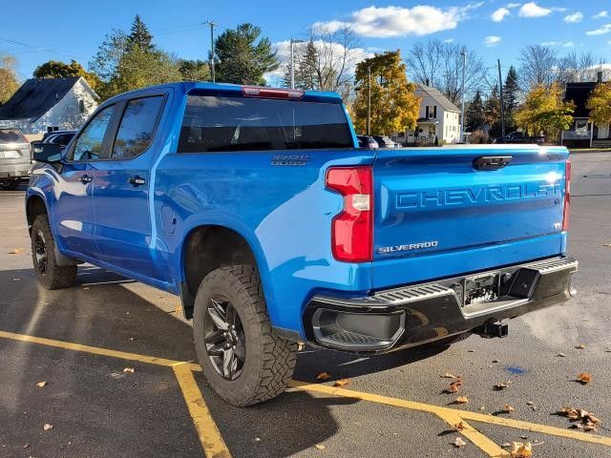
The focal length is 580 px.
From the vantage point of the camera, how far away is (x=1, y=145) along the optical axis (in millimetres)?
18000

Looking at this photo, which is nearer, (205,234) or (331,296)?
(331,296)

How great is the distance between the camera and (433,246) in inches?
127

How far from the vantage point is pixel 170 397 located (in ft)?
12.7

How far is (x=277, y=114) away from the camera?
195 inches

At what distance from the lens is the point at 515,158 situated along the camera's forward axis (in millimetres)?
3531

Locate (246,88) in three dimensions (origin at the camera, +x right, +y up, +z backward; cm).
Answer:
(-48, 115, -473)

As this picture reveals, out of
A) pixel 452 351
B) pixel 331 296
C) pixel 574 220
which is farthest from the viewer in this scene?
pixel 574 220

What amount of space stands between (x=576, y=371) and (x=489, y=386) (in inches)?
29.6

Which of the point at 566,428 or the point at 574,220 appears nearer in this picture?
the point at 566,428

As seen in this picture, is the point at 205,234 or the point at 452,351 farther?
the point at 452,351

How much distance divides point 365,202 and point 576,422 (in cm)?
196

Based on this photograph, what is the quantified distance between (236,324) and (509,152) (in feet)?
6.52

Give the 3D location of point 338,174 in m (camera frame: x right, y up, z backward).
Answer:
(0.16, 0.27, -2.88)

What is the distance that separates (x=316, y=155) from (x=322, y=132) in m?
2.36

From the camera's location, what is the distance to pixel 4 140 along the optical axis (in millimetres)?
18047

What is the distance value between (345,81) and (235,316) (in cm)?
6352

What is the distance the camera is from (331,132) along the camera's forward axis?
5.40 m

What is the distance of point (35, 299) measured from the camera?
6297 mm

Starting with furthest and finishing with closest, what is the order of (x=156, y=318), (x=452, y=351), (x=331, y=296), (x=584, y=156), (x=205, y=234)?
(x=584, y=156)
(x=156, y=318)
(x=452, y=351)
(x=205, y=234)
(x=331, y=296)

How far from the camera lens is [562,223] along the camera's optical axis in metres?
4.04

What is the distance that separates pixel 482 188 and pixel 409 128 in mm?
51379

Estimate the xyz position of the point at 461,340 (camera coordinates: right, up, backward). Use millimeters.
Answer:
(1245, -887, -4625)
